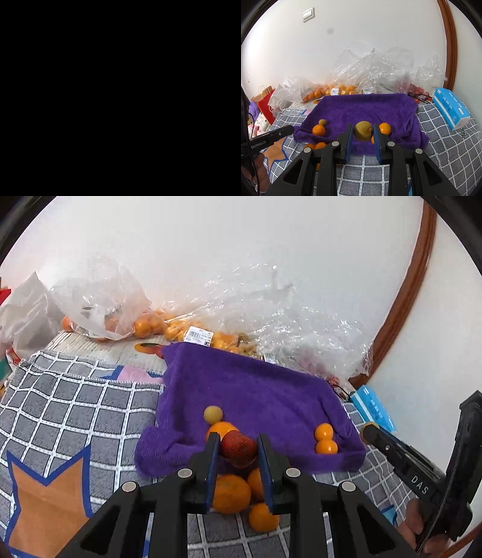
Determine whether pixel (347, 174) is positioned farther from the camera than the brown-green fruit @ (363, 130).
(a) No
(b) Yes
b
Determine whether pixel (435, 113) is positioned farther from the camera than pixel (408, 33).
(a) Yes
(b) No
b
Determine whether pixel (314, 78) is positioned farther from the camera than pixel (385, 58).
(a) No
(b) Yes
b
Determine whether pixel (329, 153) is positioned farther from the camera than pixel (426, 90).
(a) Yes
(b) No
b
